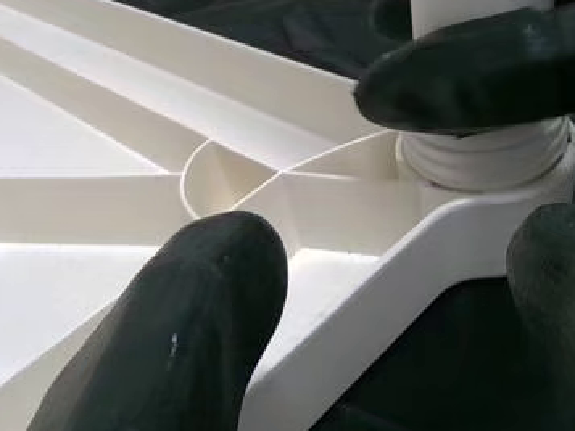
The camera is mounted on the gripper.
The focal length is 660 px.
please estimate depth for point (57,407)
Its depth is about 6.3 cm.
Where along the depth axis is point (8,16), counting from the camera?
Close to 36.3 cm.
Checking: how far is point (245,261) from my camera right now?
Approximately 8.7 cm.
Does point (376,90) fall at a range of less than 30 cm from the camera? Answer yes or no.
Yes
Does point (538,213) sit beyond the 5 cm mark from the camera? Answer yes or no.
Yes
